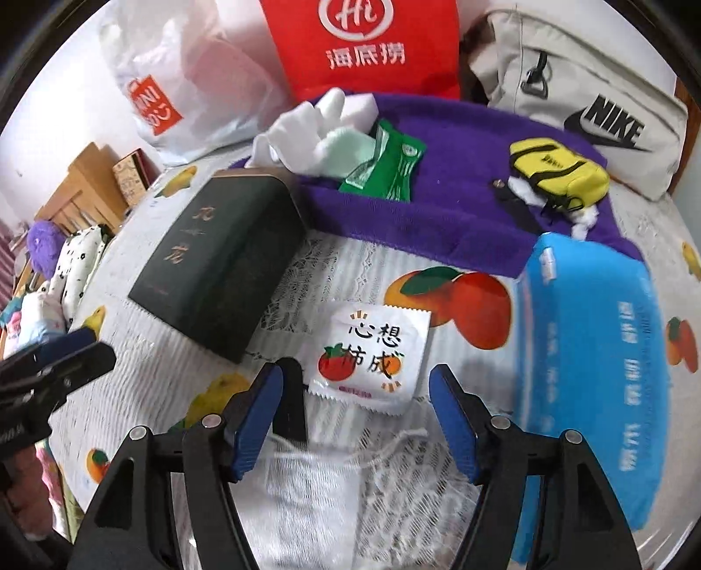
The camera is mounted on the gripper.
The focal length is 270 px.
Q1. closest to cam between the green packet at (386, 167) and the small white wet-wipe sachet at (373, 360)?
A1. the small white wet-wipe sachet

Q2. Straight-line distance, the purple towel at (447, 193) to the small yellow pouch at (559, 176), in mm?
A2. 100 millimetres

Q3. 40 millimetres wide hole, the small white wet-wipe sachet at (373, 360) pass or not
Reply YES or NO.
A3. NO

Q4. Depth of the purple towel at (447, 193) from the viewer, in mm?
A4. 201 millimetres

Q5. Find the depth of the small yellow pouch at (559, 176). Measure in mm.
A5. 154 millimetres

